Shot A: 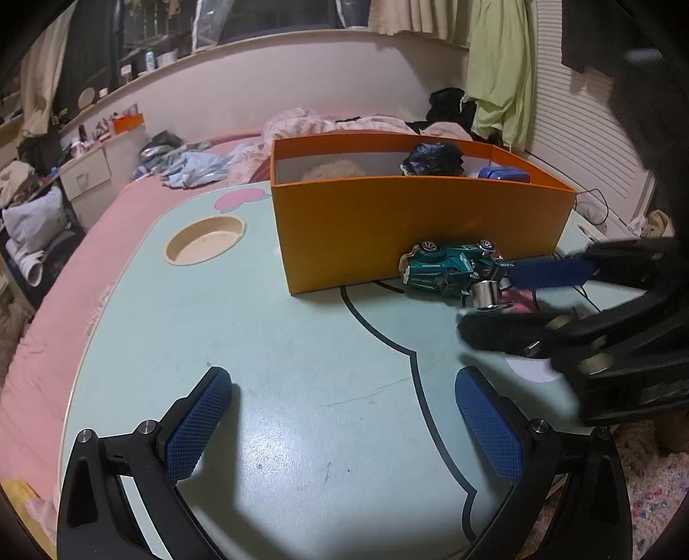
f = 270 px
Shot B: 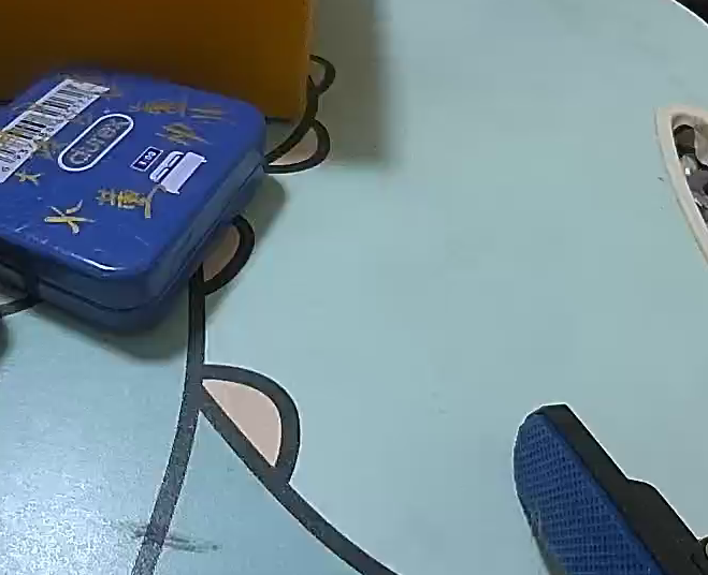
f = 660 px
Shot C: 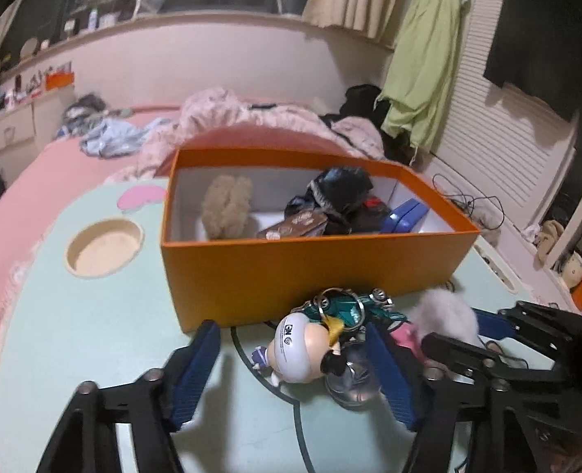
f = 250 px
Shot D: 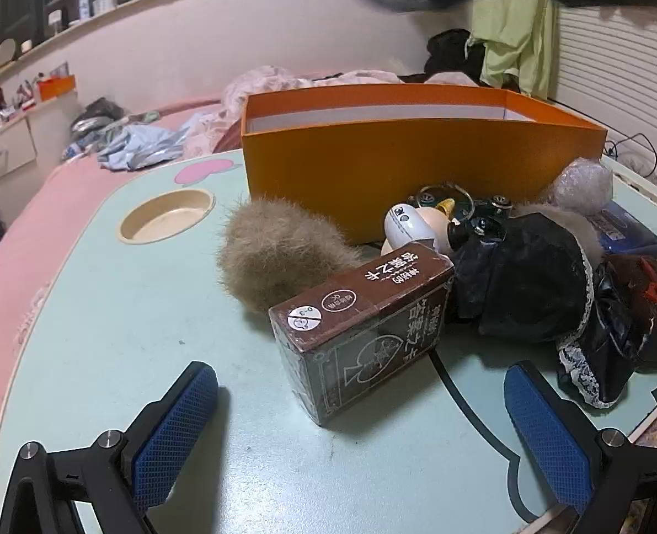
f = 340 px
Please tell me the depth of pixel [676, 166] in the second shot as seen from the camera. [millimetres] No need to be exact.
Maybe 191 mm.

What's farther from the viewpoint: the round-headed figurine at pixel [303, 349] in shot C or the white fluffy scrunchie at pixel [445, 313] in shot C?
I'd go with the white fluffy scrunchie.

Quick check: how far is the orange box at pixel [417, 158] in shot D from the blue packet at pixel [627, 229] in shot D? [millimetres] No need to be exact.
Somewhere around 141 mm.

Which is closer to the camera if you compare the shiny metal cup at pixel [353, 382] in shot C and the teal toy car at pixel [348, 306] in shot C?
I'd say the shiny metal cup.

